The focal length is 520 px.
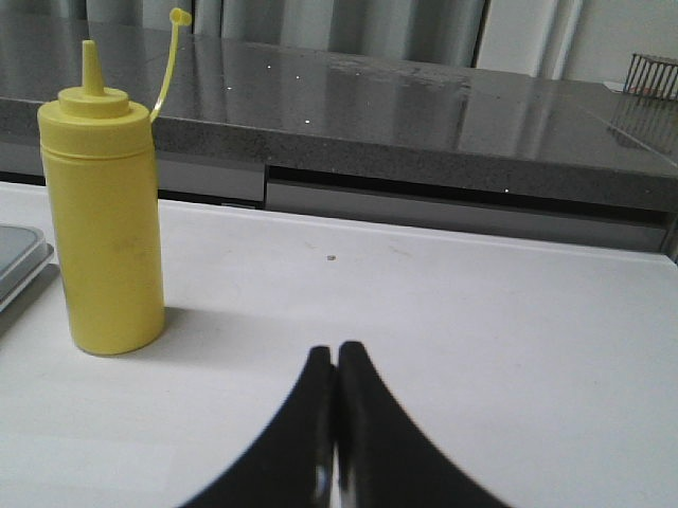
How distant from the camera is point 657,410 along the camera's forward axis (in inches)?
14.52

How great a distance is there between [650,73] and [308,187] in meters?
0.776

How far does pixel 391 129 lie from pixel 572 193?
0.206 meters

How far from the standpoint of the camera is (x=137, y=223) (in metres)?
0.321

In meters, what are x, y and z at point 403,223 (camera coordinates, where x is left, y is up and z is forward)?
(-0.078, 0.021, 0.602)

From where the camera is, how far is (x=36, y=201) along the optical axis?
1.820 ft

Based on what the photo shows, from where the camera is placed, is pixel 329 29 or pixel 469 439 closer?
pixel 469 439

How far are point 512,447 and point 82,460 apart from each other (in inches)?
9.86

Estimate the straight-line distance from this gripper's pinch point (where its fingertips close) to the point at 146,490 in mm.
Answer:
212

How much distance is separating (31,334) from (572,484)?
1.196ft

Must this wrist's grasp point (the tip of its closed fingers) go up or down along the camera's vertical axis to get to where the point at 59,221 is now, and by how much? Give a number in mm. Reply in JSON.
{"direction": "up", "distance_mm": 44}

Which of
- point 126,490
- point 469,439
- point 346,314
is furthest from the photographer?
point 346,314

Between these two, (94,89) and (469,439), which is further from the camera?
(469,439)

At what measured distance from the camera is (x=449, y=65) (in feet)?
3.632

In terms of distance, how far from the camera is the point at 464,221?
0.597 meters

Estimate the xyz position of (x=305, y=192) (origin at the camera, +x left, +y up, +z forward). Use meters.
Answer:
(0.034, 0.056, 0.589)

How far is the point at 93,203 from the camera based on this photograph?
0.299m

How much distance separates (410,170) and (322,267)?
148 mm

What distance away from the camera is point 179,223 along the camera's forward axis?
544 millimetres

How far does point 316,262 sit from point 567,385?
238 millimetres

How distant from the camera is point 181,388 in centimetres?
34.0

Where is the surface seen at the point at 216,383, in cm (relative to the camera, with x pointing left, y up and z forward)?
(7.9, -9.4, 34.8)

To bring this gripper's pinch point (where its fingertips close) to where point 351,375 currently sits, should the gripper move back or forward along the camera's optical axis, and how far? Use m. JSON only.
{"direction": "back", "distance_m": 0.020}

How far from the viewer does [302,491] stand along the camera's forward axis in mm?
63

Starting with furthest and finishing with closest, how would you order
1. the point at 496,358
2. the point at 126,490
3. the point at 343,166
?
1. the point at 343,166
2. the point at 496,358
3. the point at 126,490

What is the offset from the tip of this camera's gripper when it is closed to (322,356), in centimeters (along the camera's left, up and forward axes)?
(0.6, 0.9, -1.0)
